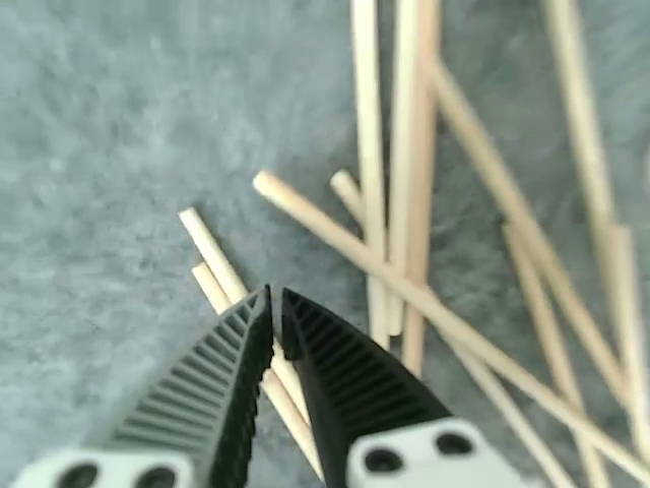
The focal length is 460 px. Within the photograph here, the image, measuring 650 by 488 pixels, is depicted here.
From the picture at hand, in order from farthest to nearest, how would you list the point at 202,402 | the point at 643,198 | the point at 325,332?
1. the point at 643,198
2. the point at 325,332
3. the point at 202,402

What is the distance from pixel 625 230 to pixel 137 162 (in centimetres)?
14.9

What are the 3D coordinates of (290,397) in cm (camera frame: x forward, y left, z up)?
(14.8, 1.1, -4.9)

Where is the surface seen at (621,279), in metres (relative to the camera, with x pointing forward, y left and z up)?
(0.148, -0.095, -0.010)

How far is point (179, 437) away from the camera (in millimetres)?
81

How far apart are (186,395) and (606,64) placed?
14.2cm

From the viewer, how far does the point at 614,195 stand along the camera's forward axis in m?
0.143

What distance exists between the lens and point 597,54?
131 mm

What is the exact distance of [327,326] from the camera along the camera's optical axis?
4.46 inches

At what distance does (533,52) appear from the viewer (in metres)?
0.131

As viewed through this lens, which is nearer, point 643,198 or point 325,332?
point 325,332

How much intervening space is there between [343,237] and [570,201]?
73 millimetres

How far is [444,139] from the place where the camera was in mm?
136

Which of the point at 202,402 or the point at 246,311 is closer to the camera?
the point at 202,402

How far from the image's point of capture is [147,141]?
12.5 centimetres

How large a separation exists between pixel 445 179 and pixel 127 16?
97 millimetres

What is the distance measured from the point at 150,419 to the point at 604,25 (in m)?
0.152

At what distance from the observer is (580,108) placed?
0.443ft

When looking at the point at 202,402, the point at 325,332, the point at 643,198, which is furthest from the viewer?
the point at 643,198

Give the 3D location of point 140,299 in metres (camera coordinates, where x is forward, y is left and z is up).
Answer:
(0.137, 0.055, -0.016)

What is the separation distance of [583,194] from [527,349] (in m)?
0.054

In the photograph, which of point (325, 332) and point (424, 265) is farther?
point (424, 265)

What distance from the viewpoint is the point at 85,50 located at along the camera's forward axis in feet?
0.388
